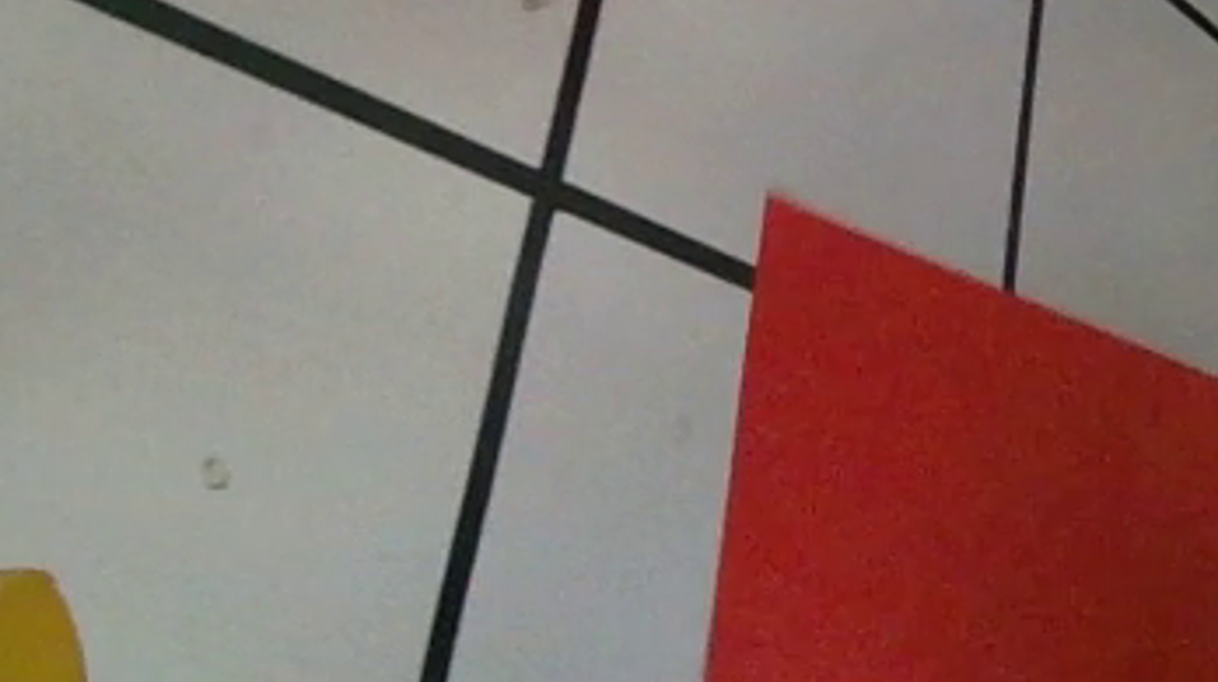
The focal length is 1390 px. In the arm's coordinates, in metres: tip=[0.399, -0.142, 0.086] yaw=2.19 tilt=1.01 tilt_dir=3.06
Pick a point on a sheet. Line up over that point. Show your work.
Sheet: pixel (1009, 585)
Spot straight below the gripper: (241, 583)
Offset right in the image ≈ 0.137 m
Offset up in the image ≈ -0.006 m
Image right, in the arm's axes = (cos(yaw), sin(yaw)) = (cos(2.19), sin(2.19)) = (-0.580, 0.814)
Image up, in the arm's axes = (-sin(yaw), cos(yaw)) = (-0.814, -0.580)
Move = offset right × image right + offset up × image up = 0.137 × (-0.580, 0.814) + (-0.006) × (-0.814, -0.580) = (-0.075, 0.115) m
New position = tip + move = (0.399, -0.142) + (-0.075, 0.115) = (0.324, -0.027) m
Length of the move = √((-0.075)² + 0.115²) = 0.137 m
Lined up to begin with (within 0.02 m)? 0.137 ≥ 0.02, so no
